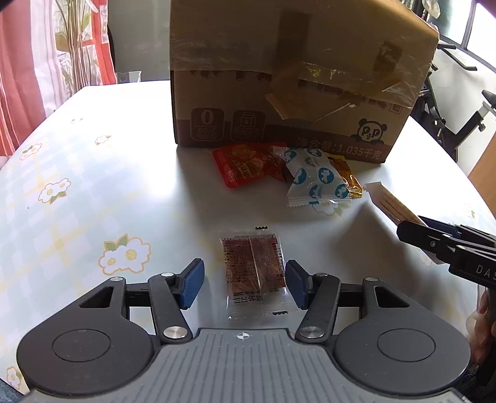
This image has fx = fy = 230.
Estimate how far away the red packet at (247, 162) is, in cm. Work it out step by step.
Real size: about 6.6 cm
Edges: (218, 167), (280, 158)
Size in the image = sqrt((280 - 218)^2 + (167 - 158)^2) = 63 px
Distance = focal length * real size / size in the image = 230 * 6.6 / 63 = 24.1 cm
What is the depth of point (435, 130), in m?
1.00
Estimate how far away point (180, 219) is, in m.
0.20
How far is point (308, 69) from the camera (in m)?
0.19
